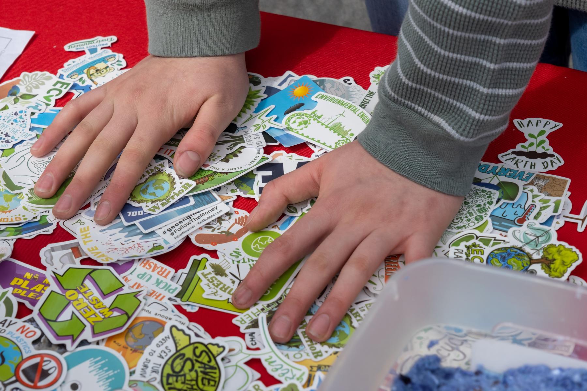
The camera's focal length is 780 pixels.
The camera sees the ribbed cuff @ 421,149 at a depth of 0.576 m.
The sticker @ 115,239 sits 0.576 m from the camera.
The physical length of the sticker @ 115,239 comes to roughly 0.083 m.
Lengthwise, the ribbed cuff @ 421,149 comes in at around 0.087 m.
